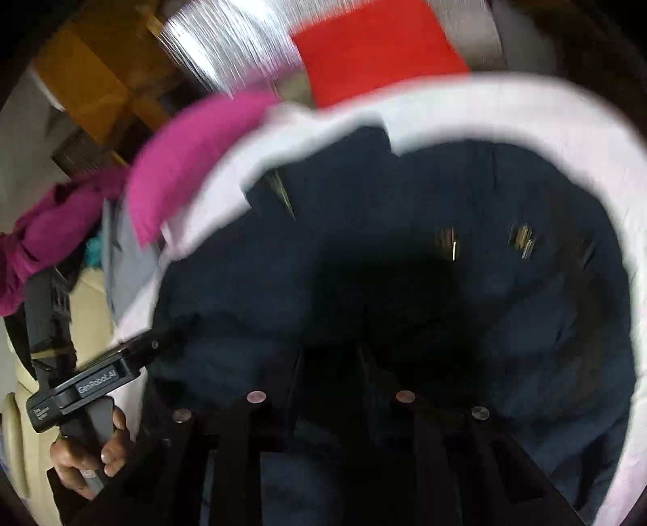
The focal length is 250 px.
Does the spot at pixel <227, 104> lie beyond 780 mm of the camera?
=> nope
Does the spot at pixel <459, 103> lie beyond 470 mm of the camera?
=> nope
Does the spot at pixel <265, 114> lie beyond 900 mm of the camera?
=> nope
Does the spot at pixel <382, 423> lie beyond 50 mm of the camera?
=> yep
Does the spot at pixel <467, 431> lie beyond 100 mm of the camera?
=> nope
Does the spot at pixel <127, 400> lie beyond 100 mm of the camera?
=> yep
